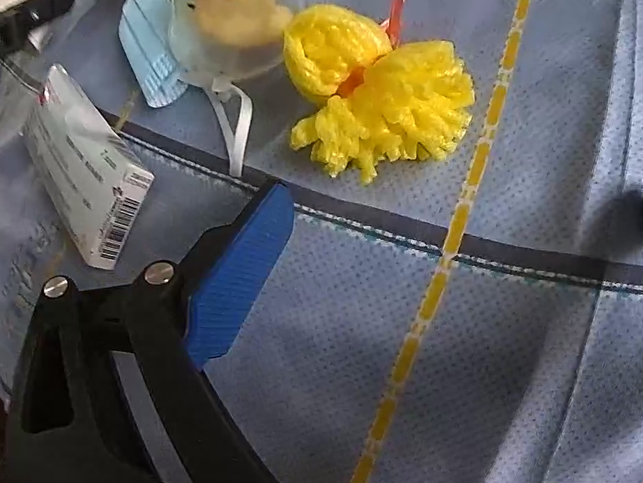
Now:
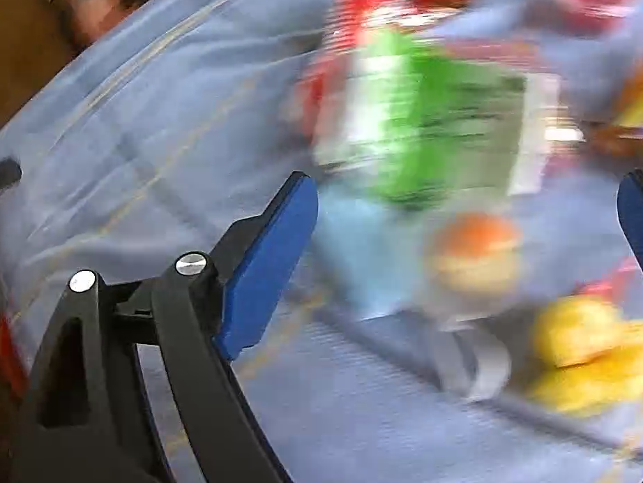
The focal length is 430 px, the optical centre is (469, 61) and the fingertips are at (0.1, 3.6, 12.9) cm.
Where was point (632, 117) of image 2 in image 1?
out of view
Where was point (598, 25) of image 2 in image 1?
out of view
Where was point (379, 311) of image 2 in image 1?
[169, 96]
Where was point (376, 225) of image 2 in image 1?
[165, 5]
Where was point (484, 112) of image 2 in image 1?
out of view
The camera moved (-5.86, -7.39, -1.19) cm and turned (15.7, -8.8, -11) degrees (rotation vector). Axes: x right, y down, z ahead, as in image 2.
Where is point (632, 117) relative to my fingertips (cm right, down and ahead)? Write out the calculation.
Same point in image 1: out of view, so can't triangulate
Depth by eye: about 19.6 cm
Right of the camera: about 7.9 cm
Down from the camera: about 2.7 cm
Offset = (right, down, depth) - fingertips = (7.9, 2.7, 19.6) - (0.1, 3.6, 12.9) = (7.8, -0.9, 6.7) cm
If I closed now, would that point be between the fingertips? no
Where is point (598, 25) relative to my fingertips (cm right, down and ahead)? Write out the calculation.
Same point in image 1: out of view, so can't triangulate
Depth by eye: about 29.2 cm
Right of the camera: about 9.1 cm
Down from the camera: about -2.5 cm
Offset = (right, down, depth) - fingertips = (9.1, -2.5, 29.2) - (0.1, 3.6, 12.9) = (9.0, -6.1, 16.3) cm
If I closed now, would that point be between the fingertips? no
